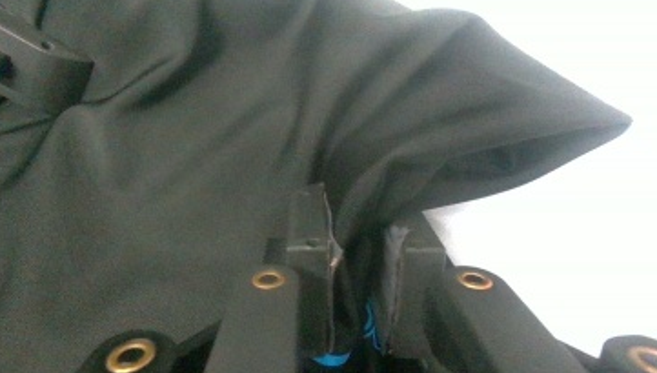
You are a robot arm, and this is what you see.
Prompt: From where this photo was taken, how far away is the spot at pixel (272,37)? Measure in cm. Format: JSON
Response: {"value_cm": 13.0}

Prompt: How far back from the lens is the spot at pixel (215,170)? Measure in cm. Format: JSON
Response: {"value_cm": 11.6}

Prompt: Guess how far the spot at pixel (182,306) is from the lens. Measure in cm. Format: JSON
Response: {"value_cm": 10.3}

